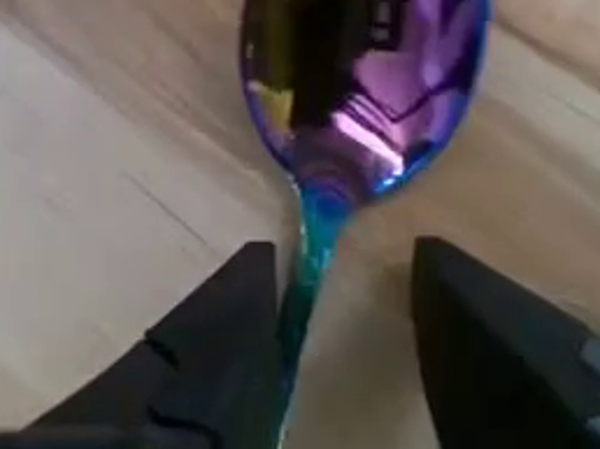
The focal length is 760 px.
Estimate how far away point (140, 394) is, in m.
0.062
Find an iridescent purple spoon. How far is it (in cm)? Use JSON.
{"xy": [366, 1], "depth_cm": 10.1}
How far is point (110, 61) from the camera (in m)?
0.128
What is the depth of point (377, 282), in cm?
11.6
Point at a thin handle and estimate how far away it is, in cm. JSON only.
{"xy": [305, 271], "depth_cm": 11.5}
